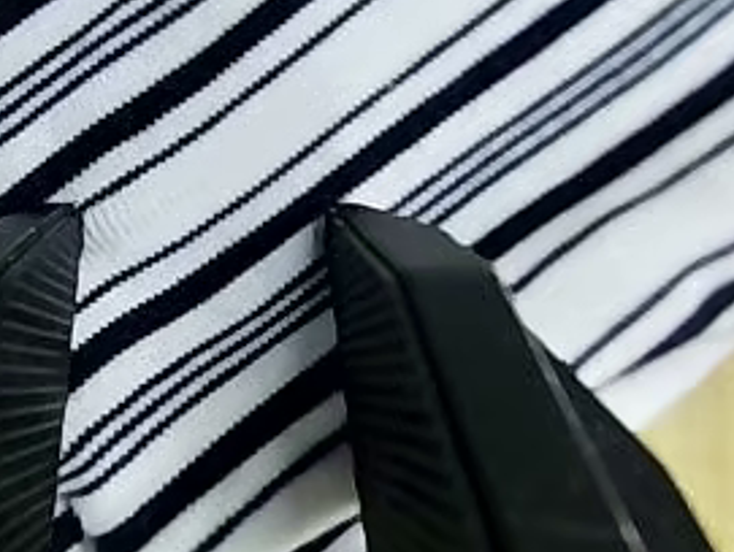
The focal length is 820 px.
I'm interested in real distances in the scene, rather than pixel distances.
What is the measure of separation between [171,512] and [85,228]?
35mm

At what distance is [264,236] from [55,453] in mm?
34

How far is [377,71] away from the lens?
99 mm

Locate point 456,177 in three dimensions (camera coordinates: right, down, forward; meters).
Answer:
(0.011, -0.012, 0.103)

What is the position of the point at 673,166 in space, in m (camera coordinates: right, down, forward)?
(0.037, -0.014, 0.109)

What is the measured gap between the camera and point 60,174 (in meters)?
0.092

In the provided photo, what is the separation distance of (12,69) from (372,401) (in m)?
0.055

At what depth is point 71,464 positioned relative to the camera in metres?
0.096

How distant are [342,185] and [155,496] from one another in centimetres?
4.3

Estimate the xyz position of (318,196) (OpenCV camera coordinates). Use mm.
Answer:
(-6, -10, 99)

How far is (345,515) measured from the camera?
0.103 meters

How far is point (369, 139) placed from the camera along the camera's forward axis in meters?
0.100

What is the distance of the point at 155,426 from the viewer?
9.7cm

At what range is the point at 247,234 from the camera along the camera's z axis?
3.84 inches

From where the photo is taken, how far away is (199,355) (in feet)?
0.321

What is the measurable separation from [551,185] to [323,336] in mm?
34

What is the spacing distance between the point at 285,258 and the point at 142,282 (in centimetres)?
1.7

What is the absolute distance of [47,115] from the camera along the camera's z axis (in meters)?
0.091
